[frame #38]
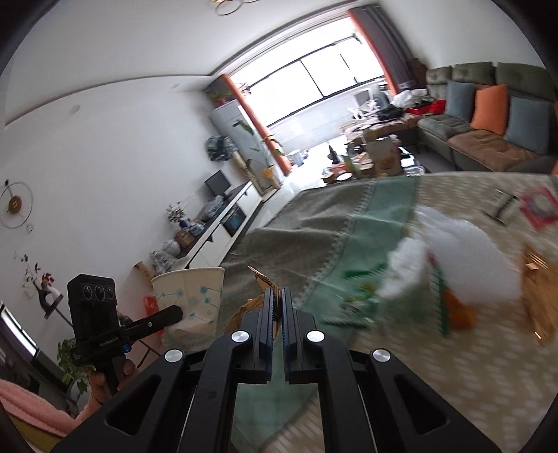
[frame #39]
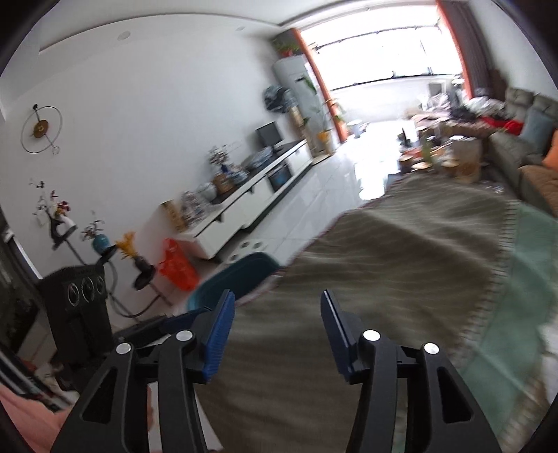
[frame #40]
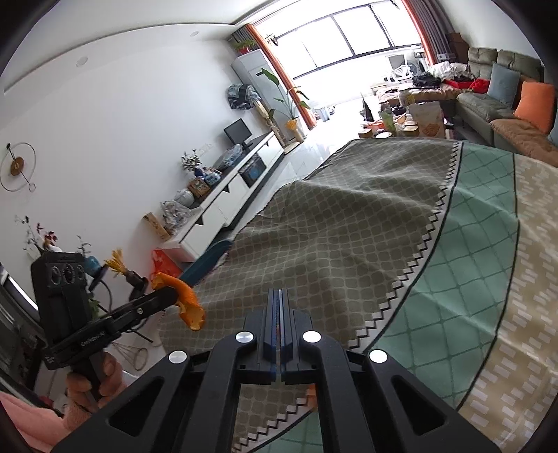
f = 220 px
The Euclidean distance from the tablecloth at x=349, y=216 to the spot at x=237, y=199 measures 1.9 meters.
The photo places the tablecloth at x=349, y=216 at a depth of 0.2 meters.
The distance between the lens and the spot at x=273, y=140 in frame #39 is 2.6 meters.
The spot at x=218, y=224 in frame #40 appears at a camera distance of 1.9 meters.
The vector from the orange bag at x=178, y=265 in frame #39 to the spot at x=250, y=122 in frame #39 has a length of 1.9 meters.
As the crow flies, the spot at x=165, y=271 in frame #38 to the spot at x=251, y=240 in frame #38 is 1.7 meters.
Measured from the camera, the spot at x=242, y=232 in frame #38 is 2.6 meters away.
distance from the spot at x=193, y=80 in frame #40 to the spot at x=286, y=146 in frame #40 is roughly 1.7 meters
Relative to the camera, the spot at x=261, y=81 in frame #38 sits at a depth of 3.9 meters.
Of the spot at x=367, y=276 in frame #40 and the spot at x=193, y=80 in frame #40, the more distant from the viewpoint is the spot at x=193, y=80 in frame #40.
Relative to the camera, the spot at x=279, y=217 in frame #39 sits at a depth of 2.0 meters.
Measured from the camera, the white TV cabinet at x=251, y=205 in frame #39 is 2.0 meters away.
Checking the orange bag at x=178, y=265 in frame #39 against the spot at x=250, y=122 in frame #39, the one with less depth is the orange bag at x=178, y=265 in frame #39.
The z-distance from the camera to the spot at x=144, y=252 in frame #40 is 1.6 meters.
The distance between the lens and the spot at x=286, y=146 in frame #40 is 3.0 meters.
